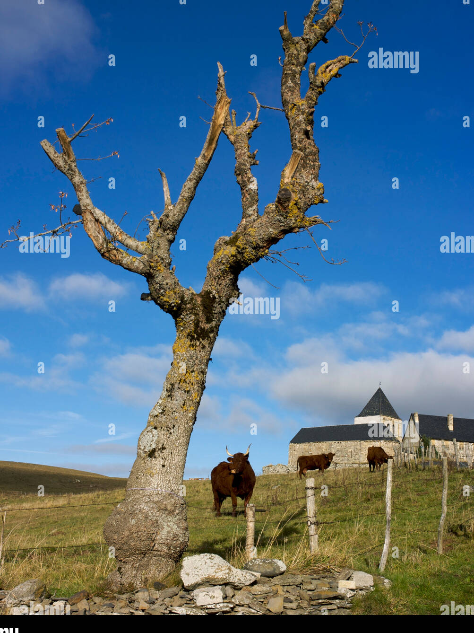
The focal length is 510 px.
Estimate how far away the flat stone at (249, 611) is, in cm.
603.9
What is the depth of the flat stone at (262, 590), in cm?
637.1
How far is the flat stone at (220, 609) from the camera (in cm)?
598.8
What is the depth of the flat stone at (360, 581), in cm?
690.2
